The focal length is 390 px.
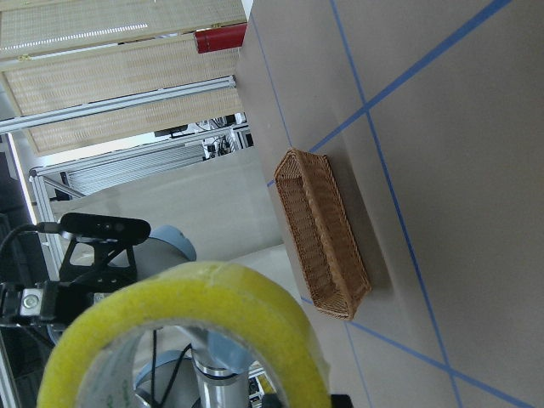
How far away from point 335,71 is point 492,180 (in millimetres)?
334

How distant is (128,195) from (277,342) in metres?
1.836

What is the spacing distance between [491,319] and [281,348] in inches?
16.36

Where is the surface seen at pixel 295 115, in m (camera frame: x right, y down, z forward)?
(0.052, -0.194, 0.869)

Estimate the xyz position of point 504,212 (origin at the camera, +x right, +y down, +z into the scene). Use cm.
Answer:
(22.5, 1.0, 38.0)

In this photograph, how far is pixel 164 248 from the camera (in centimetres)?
49.9

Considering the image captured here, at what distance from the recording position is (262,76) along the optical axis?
40.36 inches

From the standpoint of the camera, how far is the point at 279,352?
0.115 metres

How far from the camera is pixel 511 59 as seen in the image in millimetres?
327

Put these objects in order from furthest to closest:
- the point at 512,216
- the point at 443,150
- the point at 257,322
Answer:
the point at 443,150 → the point at 512,216 → the point at 257,322

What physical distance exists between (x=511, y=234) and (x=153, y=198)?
1654 mm

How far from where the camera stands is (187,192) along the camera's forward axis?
72.84 inches

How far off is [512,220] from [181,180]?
1.621 meters

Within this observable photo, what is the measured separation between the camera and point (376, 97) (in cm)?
53.9

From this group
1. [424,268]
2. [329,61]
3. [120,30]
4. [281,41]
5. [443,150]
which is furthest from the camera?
[120,30]

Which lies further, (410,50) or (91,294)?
(410,50)

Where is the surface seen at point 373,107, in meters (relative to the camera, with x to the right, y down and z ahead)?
(0.143, -0.134, 0.552)

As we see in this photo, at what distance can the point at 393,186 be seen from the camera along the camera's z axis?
55.8 cm

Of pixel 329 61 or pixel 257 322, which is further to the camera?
pixel 329 61

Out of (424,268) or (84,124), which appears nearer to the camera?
(424,268)

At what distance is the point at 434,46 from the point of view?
40.6 cm

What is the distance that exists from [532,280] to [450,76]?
0.214 m

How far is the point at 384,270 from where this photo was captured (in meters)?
0.660
